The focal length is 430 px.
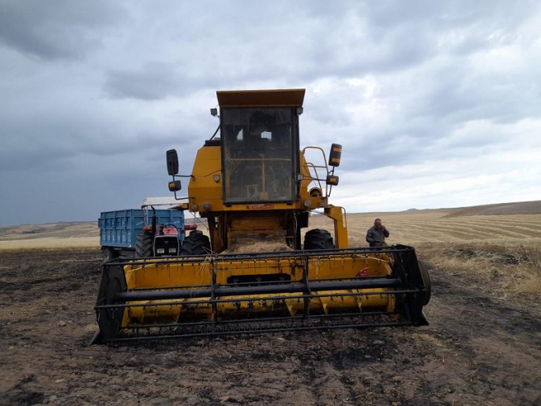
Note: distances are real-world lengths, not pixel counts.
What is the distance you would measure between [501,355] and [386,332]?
4.55 feet

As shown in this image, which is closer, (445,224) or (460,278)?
(460,278)

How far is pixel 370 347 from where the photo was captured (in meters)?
4.94

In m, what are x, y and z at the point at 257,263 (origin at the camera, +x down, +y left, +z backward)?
(0.85, 0.18, -6.00)

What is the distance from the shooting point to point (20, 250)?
30656mm

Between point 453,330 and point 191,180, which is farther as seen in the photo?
point 191,180

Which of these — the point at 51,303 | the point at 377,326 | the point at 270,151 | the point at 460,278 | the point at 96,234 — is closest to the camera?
the point at 377,326

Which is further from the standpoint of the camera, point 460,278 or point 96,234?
point 96,234

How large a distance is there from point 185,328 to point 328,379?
7.53 feet

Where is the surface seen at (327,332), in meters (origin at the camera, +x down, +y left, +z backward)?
(1.72, -0.75, -5.64)

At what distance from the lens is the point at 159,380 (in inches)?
159

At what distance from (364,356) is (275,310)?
1281 millimetres

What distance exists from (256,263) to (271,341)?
1.15m

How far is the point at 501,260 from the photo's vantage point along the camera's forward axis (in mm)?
10891

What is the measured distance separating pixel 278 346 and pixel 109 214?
1570 centimetres

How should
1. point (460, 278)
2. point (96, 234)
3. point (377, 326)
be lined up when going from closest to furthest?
point (377, 326)
point (460, 278)
point (96, 234)

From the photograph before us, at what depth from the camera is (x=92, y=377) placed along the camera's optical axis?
4.12 m

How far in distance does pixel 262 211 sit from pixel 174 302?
2.97 metres

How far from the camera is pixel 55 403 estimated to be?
3.51 m

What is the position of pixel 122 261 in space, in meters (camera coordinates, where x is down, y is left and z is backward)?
(0.73, 1.84, -5.30)

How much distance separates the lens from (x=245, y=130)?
24.7ft

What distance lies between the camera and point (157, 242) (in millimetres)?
9289

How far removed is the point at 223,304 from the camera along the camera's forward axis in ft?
17.5
